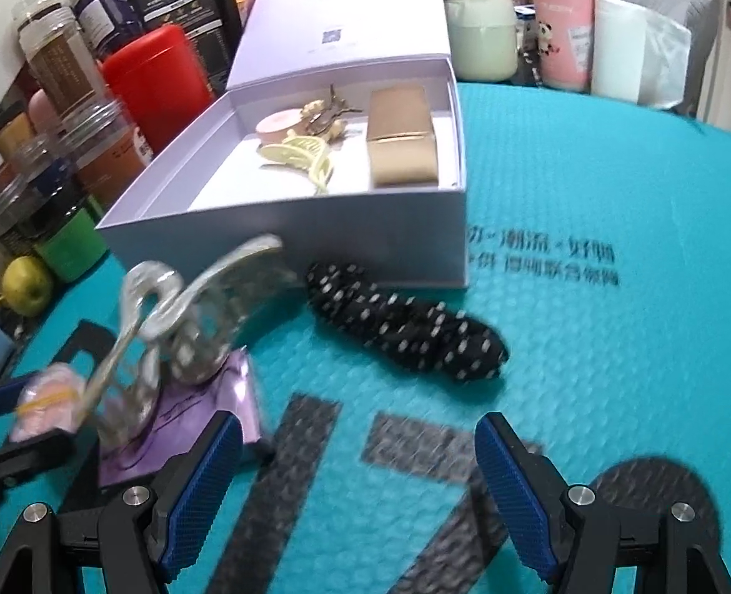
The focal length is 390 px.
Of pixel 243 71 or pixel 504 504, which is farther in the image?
pixel 243 71

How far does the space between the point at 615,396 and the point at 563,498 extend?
9.0cm

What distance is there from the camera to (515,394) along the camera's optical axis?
147mm

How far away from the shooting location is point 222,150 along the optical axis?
1.089 feet

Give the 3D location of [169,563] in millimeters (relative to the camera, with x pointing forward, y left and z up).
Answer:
(56, 39, -53)

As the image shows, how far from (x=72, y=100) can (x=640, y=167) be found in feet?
1.57

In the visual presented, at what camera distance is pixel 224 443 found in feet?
0.33

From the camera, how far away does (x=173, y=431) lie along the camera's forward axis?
145mm

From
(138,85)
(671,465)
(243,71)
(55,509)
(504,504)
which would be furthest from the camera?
(243,71)

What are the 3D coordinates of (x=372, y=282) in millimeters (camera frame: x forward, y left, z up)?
(196, -3, 7)

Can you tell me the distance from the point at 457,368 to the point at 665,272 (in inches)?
5.65

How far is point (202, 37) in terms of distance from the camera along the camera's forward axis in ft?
1.16

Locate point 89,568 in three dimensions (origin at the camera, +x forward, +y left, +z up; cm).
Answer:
(11.3, 13.3, -12.9)

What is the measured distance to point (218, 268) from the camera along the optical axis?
162 mm

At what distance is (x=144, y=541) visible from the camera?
0.190 feet

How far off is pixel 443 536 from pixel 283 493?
65mm

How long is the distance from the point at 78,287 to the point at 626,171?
0.45 meters

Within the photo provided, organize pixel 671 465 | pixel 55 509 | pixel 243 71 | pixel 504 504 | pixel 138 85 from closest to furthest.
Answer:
pixel 504 504 < pixel 671 465 < pixel 55 509 < pixel 138 85 < pixel 243 71

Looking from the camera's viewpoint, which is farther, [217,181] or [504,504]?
[217,181]

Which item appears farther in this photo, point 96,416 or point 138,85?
point 138,85

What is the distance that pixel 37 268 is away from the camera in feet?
0.81

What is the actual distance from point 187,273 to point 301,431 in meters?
0.12

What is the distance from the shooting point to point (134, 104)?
0.954 feet
